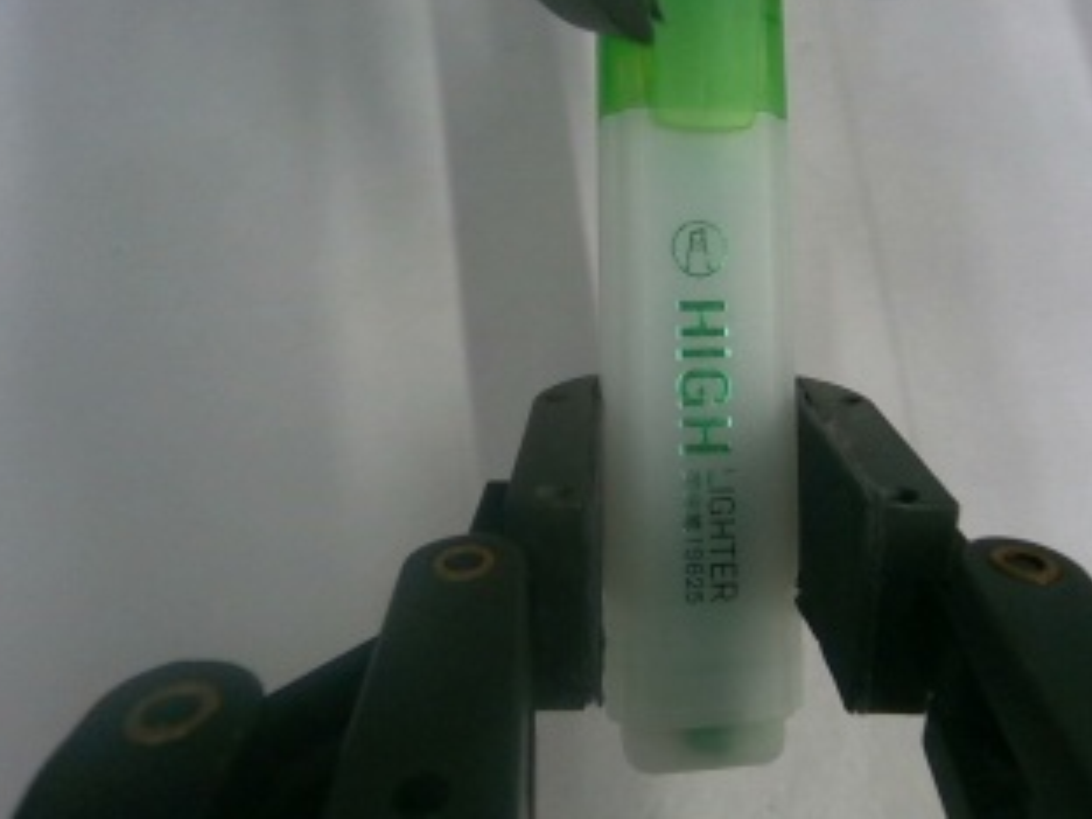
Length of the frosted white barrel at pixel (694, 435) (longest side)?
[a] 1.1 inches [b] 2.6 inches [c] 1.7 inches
b
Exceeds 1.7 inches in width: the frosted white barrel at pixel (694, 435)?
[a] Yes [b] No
b
